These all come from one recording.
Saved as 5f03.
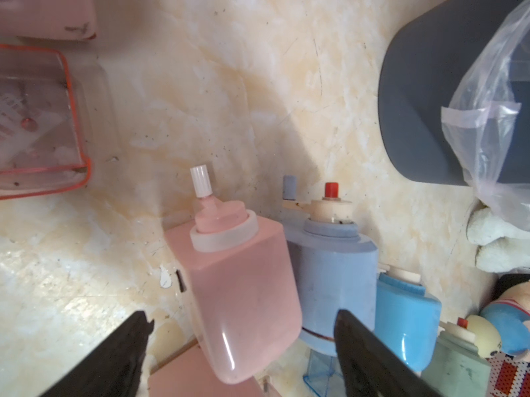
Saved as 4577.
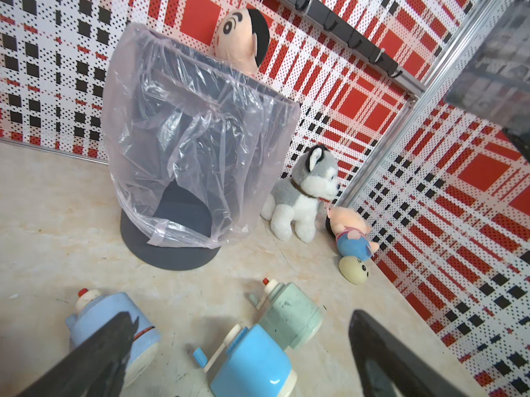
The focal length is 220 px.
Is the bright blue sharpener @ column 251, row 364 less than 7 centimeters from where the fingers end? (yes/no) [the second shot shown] no
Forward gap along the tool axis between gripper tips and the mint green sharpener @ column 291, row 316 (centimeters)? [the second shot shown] Along where the gripper points, the separation between its tips and the mint green sharpener @ column 291, row 316 is 13.7 centimeters.
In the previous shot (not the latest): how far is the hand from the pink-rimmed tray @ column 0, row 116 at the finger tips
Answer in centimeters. The pink-rimmed tray @ column 0, row 116 is located 15.6 centimeters from the end effector's fingertips.
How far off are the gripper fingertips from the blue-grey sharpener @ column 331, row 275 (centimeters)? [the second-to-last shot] Distance from the fingertips to the blue-grey sharpener @ column 331, row 275: 5.9 centimeters.
